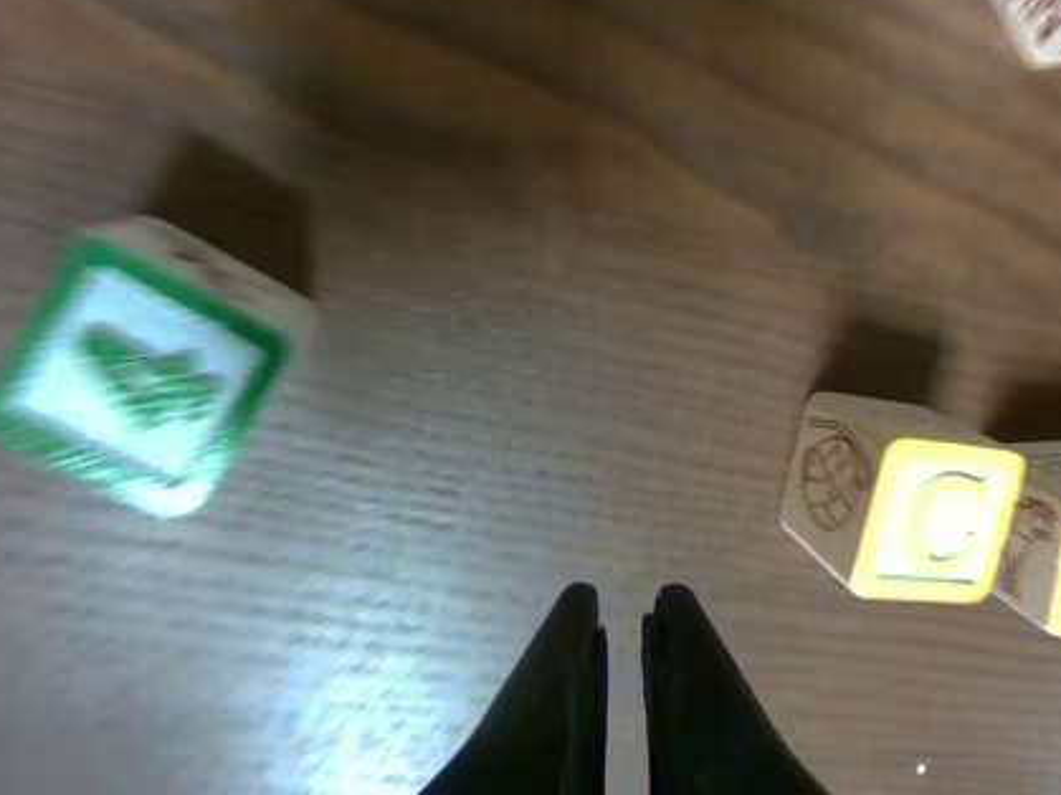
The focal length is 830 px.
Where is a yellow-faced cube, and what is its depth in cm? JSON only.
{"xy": [902, 479], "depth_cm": 14.3}
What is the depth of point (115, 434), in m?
0.108
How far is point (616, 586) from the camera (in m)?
0.167
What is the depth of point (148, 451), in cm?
11.0
